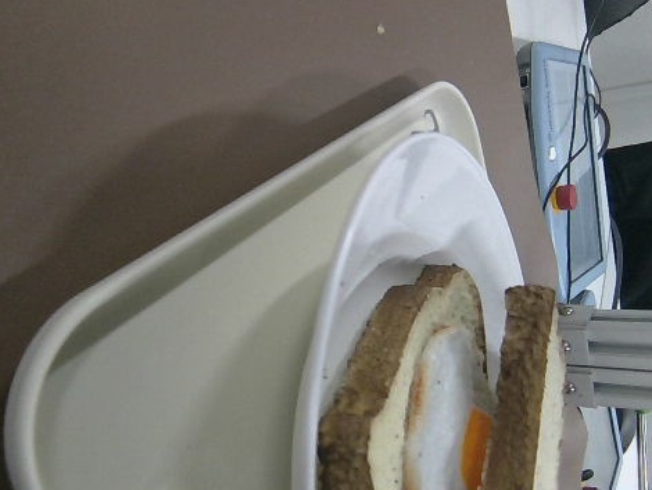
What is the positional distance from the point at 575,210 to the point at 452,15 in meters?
0.619

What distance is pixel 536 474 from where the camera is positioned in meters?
0.214

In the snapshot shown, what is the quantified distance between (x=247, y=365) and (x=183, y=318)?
0.104 feet

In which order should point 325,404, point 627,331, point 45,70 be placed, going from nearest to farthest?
1. point 45,70
2. point 325,404
3. point 627,331

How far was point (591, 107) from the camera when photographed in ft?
3.128

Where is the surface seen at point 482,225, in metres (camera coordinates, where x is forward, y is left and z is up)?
(0.274, -0.065, 0.008)

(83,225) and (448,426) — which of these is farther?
(448,426)

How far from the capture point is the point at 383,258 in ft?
0.786

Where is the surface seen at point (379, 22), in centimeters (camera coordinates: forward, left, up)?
(28.1, -2.2, 9.4)

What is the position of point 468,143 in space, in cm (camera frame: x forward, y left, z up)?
(33.0, -7.1, 5.0)

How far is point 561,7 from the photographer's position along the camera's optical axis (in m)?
0.941

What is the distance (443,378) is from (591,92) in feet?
2.758

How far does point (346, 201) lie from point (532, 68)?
57.5cm

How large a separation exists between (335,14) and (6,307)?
6.70 inches

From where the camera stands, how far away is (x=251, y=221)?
0.666 feet

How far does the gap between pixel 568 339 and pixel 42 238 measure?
0.397 m

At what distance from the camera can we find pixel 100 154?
161mm

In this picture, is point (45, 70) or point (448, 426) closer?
point (45, 70)

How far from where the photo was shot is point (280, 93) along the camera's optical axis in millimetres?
222

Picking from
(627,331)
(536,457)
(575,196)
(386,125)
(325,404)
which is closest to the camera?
(325,404)

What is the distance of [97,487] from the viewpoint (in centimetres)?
15.2

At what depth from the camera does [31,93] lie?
14.6 centimetres

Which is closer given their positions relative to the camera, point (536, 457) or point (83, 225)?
point (83, 225)
